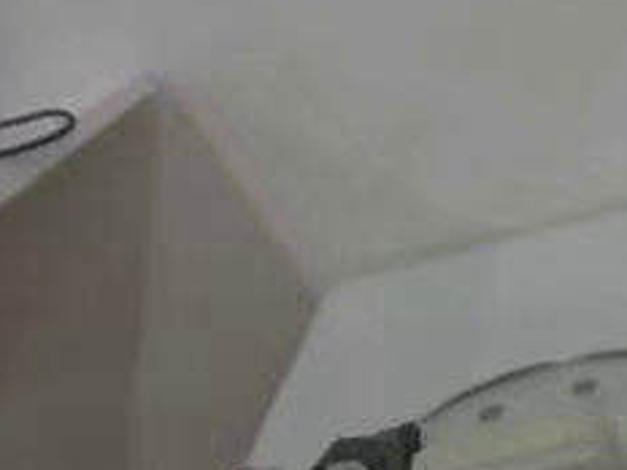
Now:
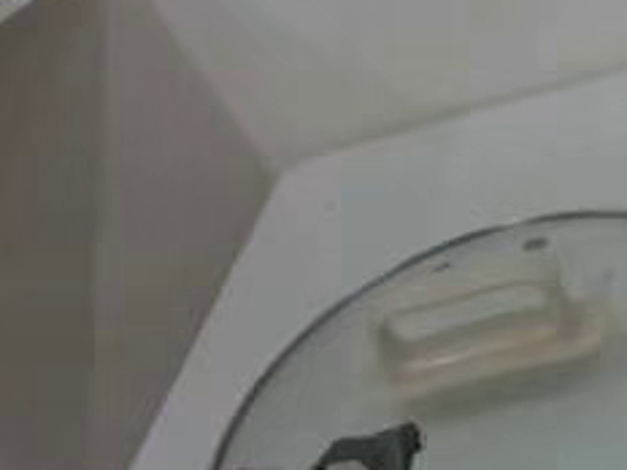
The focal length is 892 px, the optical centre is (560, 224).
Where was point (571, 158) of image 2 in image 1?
[617, 290]
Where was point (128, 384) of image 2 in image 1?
out of view
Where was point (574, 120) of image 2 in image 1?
[619, 249]
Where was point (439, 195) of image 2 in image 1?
[484, 327]
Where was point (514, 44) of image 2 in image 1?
[558, 172]
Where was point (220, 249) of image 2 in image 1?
[260, 369]
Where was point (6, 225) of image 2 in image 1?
[52, 343]
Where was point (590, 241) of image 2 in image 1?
out of view
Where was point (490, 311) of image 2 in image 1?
out of view
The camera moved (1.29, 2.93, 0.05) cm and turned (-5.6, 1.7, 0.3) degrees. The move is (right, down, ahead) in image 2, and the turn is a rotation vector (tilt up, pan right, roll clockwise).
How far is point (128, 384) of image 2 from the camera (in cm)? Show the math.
In image 1: out of view, so can't triangulate
Depth: about 83.5 cm
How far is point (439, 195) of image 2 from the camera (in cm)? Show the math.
In image 1: (484, 327)
Lens distortion: small
With the camera's turn undone = (484, 327) rotated by (5.6, -1.7, -0.3) degrees = (458, 240)
Shift in y = 240 - 195 = 45 px
Pixels from centre = 240 - 224 = 16 px
Depth = (focal length * move down - pixels from centre * move ahead) / shift = (892 * 2.93 - 16 * 0.05) / 45 = (2613.56 - 0.8) / 45 = 2612.76 / 45 = 58.1 cm
